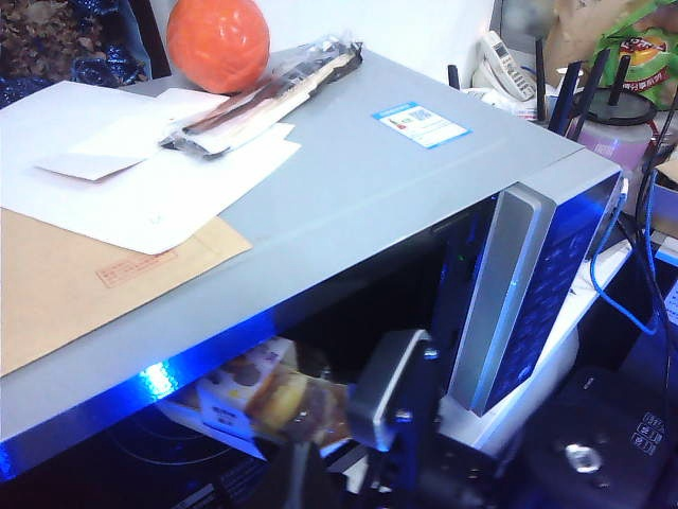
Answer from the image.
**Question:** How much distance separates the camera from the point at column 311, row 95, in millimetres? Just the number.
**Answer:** 386

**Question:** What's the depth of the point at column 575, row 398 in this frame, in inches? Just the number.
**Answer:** 29.8

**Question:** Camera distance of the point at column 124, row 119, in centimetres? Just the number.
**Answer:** 34.2

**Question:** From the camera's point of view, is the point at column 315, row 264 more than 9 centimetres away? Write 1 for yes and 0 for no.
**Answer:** 1

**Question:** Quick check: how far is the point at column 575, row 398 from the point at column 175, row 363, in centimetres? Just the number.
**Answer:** 72.7

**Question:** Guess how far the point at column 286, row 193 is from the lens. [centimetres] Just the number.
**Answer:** 28.1

